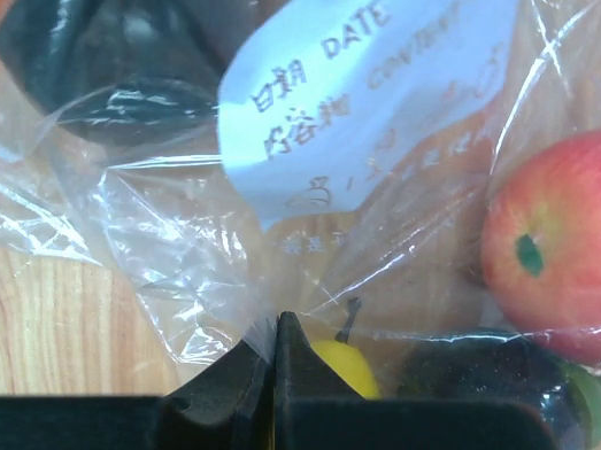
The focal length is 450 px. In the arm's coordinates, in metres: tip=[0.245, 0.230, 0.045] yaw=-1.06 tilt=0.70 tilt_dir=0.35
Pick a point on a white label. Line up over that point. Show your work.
White label: pixel (359, 83)
Where the gripper would land: (271, 299)
Offset right in the image ~ 0.012 m
Offset up in the image ~ 0.066 m
Image right, in the arm's axes = (cos(yaw), sin(yaw)) = (cos(-1.06), sin(-1.06)) = (0.489, -0.872)
Image up, in the arm's axes = (-sin(yaw), cos(yaw)) = (0.872, 0.489)
Move = offset right * image right + offset up * image up = 0.012 * (0.489, -0.872) + 0.066 * (0.872, 0.489) = (0.063, 0.022) m
Target = tip + move = (0.245, 0.230) + (0.063, 0.022) = (0.308, 0.252) m
Length of the move = sqrt(0.063**2 + 0.022**2) = 0.067 m
Lined up before the move (within 0.02 m)? 0.067 >= 0.02, so no
